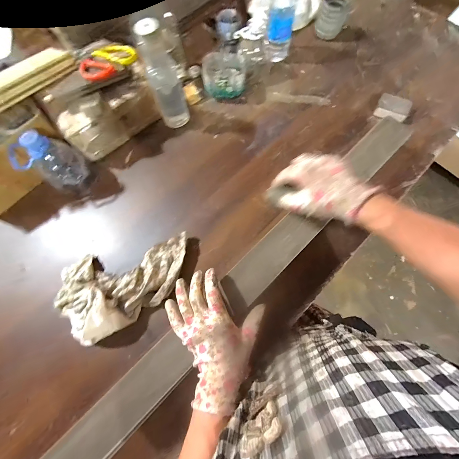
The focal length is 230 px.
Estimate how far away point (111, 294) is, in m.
0.40
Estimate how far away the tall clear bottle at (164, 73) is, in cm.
48.0
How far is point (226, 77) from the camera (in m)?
0.55
